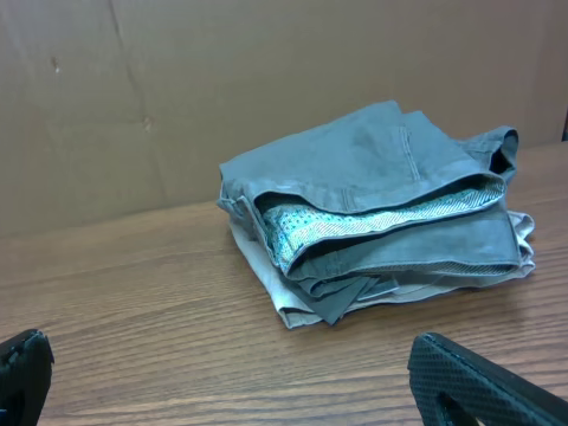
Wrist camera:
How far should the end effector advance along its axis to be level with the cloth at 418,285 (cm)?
20.4 centimeters
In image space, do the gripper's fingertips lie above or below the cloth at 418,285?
below
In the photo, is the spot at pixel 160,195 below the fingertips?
no
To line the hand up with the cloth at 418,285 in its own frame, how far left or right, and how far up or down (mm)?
162 millimeters to the right, 125 millimeters down
